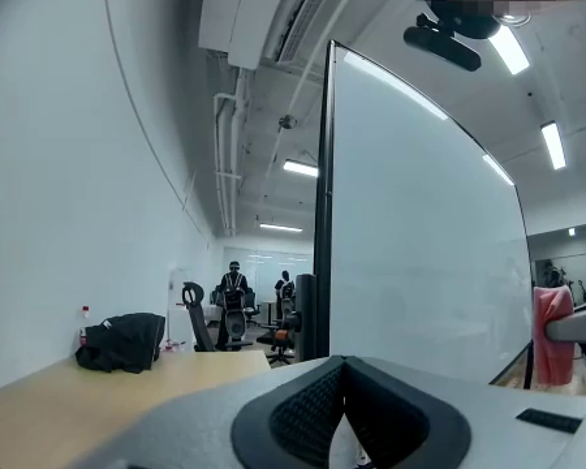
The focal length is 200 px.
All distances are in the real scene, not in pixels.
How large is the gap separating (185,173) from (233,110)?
42.01 inches

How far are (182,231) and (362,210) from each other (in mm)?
2963

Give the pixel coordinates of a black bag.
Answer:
[120,339]

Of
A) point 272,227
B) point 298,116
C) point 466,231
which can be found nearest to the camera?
point 466,231

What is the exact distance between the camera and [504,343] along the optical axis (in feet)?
1.110

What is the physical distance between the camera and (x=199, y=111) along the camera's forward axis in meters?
2.387

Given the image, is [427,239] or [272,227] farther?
[272,227]

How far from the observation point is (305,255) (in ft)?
13.731

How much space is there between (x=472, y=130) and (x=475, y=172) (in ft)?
8.867

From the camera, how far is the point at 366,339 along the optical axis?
0.750 feet

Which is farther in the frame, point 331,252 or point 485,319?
point 485,319

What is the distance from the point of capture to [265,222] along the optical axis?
14.170 ft

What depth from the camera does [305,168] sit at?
9.513 feet

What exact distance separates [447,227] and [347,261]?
0.899 ft

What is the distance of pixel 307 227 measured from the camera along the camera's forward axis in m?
4.387

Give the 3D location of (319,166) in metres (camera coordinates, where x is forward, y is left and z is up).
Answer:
(0.283, -0.036, 0.101)

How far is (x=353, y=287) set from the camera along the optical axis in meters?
0.244

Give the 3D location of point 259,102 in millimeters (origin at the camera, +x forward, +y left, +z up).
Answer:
(2527, 515, 1799)
